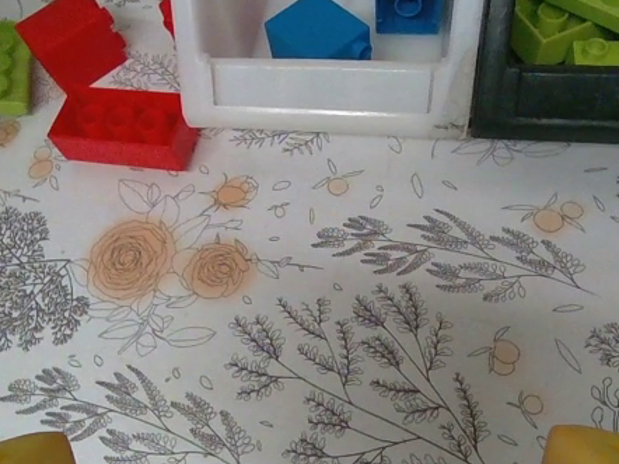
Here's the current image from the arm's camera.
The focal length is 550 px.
1. Suppose a bug flipped the camera feed horizontally. Would the red lego located at (116, 126) then show up to the left or right of the blue lego located at (313, 28)?
Right.
2. If the wrist camera were aimed at the red lego located at (116, 126), which way should it pan to aim at the blue lego located at (313, 28), right or left?
Right.
